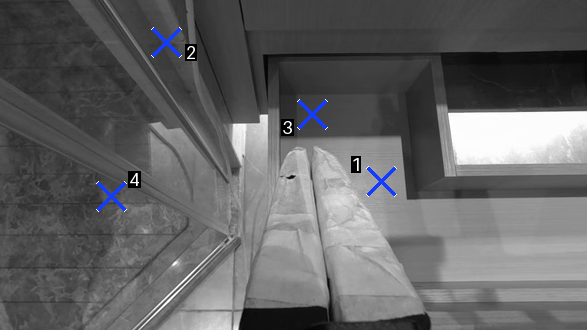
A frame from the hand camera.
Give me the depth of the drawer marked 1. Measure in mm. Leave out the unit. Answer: 632
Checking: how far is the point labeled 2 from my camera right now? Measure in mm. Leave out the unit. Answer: 372
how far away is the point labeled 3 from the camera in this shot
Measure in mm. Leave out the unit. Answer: 663
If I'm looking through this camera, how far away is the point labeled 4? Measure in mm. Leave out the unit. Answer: 828
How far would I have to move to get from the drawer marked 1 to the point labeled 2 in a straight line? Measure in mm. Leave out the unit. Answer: 426
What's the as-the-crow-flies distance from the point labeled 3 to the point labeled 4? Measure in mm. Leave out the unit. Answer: 543
